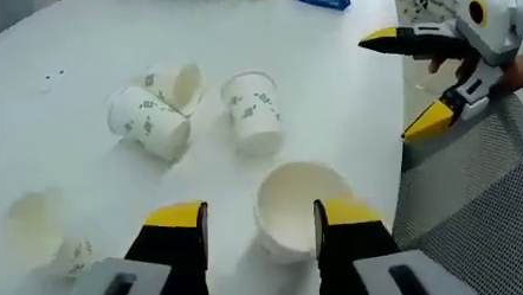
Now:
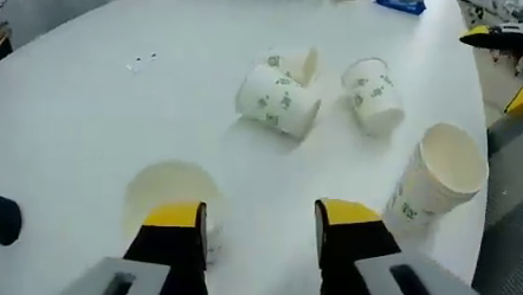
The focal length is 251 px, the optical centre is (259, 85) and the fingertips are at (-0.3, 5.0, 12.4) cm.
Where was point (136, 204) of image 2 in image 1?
[12, 234]
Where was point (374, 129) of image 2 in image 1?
[250, 150]
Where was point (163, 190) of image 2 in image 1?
[35, 220]
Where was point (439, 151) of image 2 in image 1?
[282, 191]
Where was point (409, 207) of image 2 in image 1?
[265, 246]
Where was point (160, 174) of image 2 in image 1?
[29, 205]
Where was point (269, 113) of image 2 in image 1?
[135, 137]
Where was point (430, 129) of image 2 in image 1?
[278, 167]
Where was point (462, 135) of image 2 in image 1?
[319, 170]
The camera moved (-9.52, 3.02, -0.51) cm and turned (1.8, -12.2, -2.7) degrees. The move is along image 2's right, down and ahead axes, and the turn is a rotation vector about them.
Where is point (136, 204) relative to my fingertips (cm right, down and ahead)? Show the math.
In image 1: (12, 234)
Lens distortion: too large to triangulate
Depth ≈ 14.2 cm
Right of the camera ≈ -8.3 cm
Down from the camera ≈ 8.1 cm
Offset = (right, down, depth) − fingertips = (-8.3, 8.1, 14.2) − (-0.3, 5.0, 12.4) = (-8.0, 3.1, 1.8) cm
Would the fingertips close on that exact spot? no
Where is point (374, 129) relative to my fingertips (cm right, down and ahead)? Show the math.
In image 1: (250, 150)
Lens distortion: too large to triangulate
Depth ≈ 28.2 cm
Right of the camera ≈ 14.2 cm
Down from the camera ≈ 5.5 cm
Offset = (right, down, depth) − fingertips = (14.2, 5.5, 28.2) − (-0.3, 5.0, 12.4) = (14.5, 0.5, 15.8) cm
Would the fingertips close on that exact spot? no
